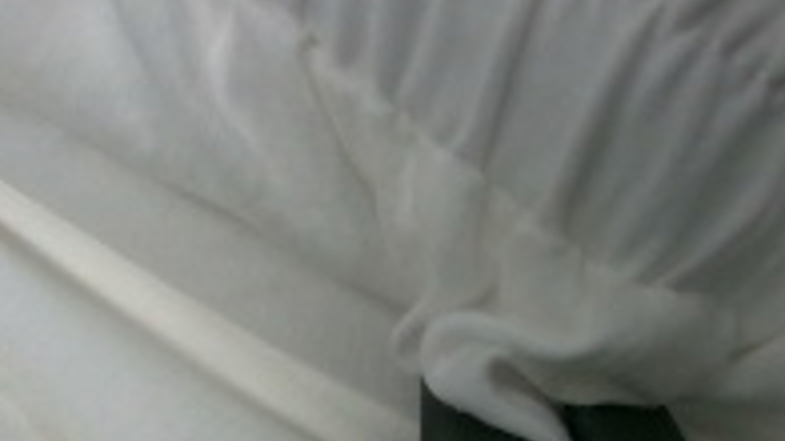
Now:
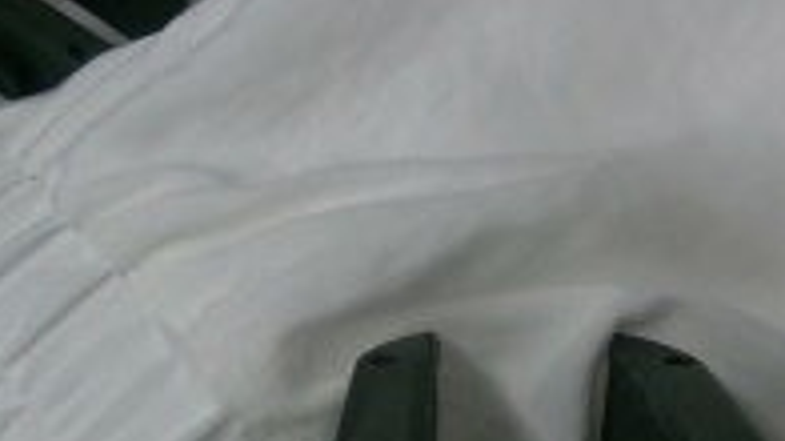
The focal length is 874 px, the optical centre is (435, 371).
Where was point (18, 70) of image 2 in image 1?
moved
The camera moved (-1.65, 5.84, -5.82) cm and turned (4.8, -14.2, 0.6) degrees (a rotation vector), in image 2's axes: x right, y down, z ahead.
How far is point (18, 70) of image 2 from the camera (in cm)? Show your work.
Same point in image 1: it moved, so can't triangulate
Depth by eye ≈ 17.8 cm
